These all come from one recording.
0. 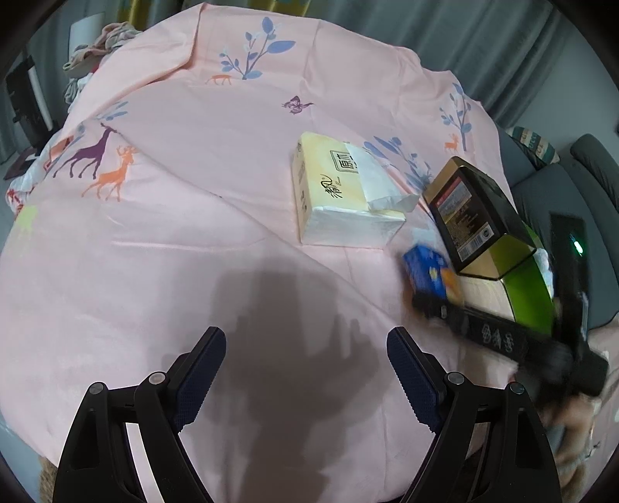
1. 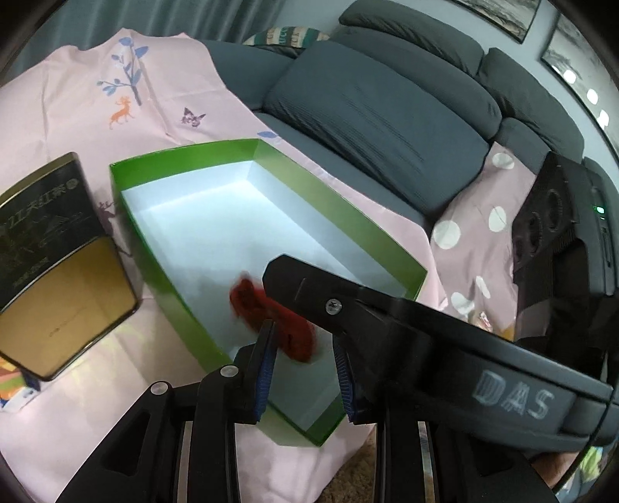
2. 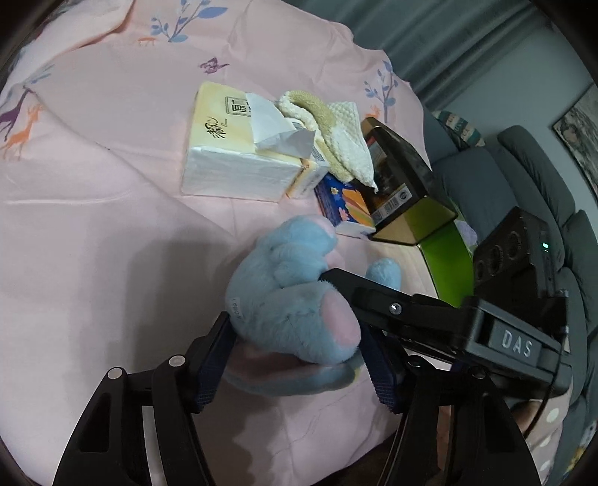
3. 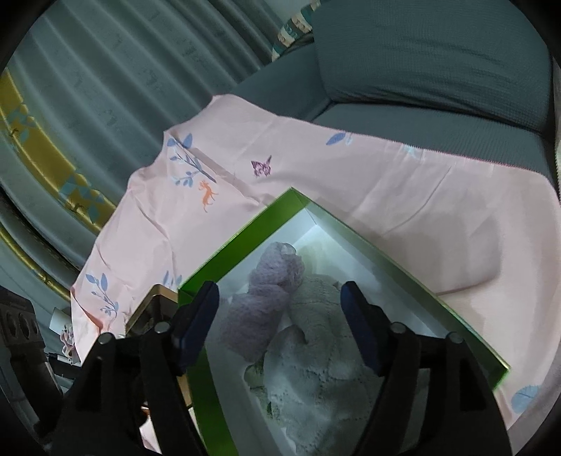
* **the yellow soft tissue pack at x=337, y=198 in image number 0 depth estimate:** 18.4 cm
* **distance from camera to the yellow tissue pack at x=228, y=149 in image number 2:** 14.0 cm
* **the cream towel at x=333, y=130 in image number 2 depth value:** 20.6 cm
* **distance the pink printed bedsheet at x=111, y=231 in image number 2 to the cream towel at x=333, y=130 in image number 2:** 21.3 cm
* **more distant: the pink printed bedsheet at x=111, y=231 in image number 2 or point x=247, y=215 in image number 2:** point x=247, y=215 in image number 2
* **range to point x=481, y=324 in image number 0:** 11.5 cm
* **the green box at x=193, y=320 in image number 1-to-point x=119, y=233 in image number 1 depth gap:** 7.6 cm
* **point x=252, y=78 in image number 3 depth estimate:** 60.8 cm
